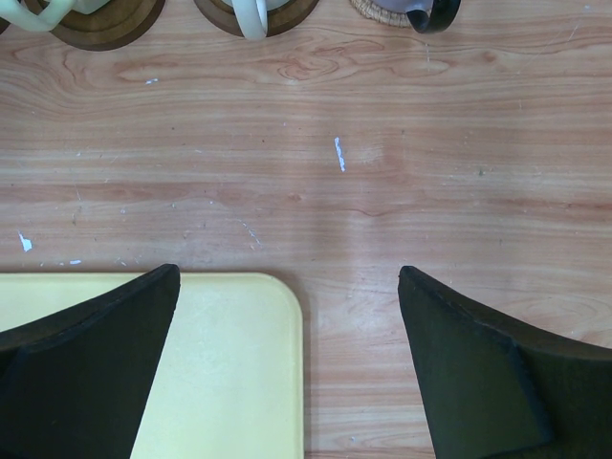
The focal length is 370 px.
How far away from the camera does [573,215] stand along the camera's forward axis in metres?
0.278

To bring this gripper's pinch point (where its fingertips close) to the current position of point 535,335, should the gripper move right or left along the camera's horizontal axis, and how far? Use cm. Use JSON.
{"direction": "right", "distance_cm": 5.7}

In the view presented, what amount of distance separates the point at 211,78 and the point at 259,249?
136 millimetres

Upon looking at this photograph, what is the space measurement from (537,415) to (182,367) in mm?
264

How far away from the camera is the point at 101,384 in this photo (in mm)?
93

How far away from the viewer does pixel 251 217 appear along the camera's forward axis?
283 mm

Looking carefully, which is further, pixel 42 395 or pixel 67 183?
pixel 67 183

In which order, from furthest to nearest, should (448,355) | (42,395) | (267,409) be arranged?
(267,409), (448,355), (42,395)

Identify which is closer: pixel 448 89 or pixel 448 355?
pixel 448 355

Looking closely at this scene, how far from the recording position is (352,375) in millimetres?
279

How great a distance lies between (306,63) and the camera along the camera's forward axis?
0.284 m

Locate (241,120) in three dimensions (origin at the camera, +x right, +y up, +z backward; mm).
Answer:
(-47, 81, -284)

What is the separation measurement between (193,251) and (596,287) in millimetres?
305

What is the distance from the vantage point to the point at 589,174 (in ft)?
0.913

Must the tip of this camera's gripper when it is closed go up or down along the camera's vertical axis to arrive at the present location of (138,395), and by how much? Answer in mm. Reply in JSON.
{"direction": "down", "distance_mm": 33}

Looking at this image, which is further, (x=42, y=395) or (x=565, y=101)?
(x=565, y=101)

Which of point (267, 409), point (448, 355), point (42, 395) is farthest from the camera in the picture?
point (267, 409)

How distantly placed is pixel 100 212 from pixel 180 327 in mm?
108

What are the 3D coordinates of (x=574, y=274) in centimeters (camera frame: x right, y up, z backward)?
(20.4, -3.6, -27.7)

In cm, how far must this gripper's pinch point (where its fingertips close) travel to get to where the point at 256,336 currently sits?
14.6

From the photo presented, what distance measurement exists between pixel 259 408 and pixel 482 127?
0.888 feet

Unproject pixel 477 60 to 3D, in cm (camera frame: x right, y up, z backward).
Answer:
(13.3, 12.7, -28.1)

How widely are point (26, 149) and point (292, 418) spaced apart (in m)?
0.291

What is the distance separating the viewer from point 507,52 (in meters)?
0.281

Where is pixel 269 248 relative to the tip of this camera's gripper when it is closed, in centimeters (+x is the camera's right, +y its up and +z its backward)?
(-1.9, 0.4, -13.4)

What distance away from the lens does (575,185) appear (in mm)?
278

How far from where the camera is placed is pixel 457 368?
0.095 metres
